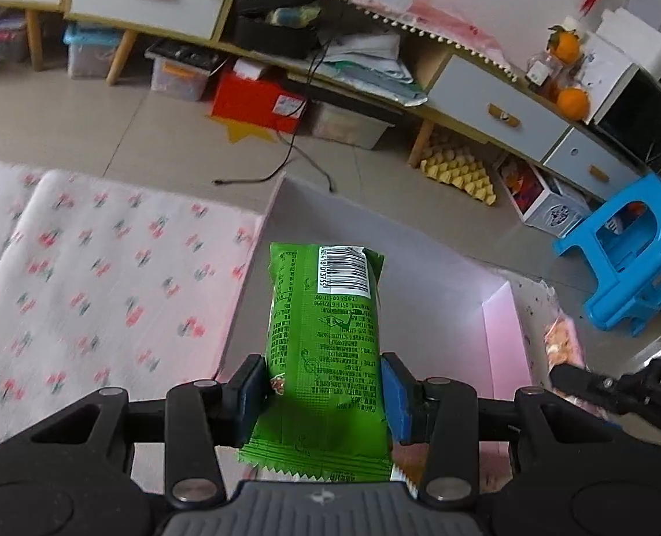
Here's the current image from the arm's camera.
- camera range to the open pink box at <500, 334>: 377 millimeters
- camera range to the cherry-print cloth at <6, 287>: 220 millimeters
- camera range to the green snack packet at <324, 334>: 147 millimeters
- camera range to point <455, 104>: 1035 millimeters
